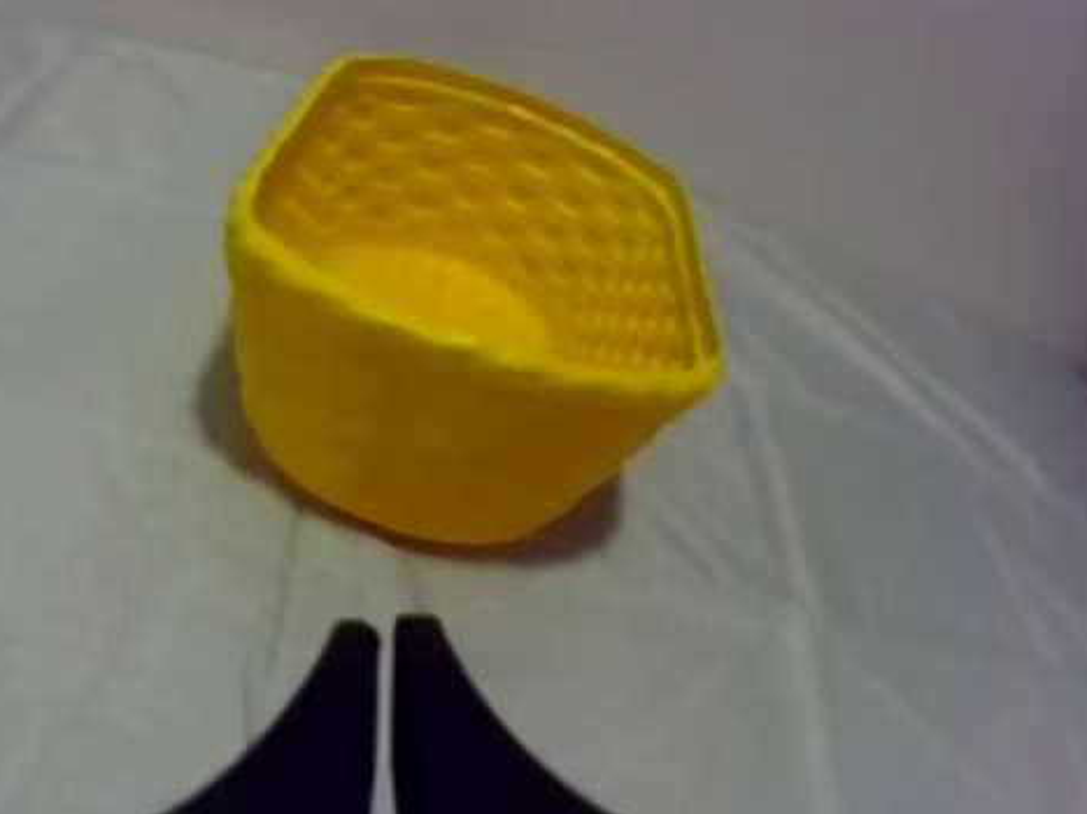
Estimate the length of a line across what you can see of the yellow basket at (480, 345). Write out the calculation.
Real size ≈ 15.8 cm
Edge pixels: (231, 209), (678, 412)
Size in the image = √((678 - 231)² + (412 - 209)²) = 491 px
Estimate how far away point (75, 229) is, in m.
0.416
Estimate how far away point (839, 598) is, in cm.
39.2
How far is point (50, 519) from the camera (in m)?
0.302
